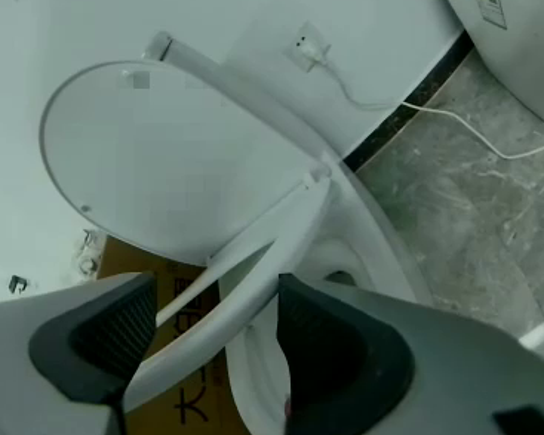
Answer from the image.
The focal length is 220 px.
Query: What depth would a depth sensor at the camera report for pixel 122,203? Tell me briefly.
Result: Roughly 32.4 centimeters.
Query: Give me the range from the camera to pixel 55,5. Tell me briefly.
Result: 16.4 centimeters or so.
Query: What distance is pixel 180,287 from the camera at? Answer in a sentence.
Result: It's 53.5 centimeters away.
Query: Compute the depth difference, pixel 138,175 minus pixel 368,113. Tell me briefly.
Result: Just about -29.9 centimeters.
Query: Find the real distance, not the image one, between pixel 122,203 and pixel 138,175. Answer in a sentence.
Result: It's about 7.7 centimeters.
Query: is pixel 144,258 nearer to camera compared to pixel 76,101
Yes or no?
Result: no
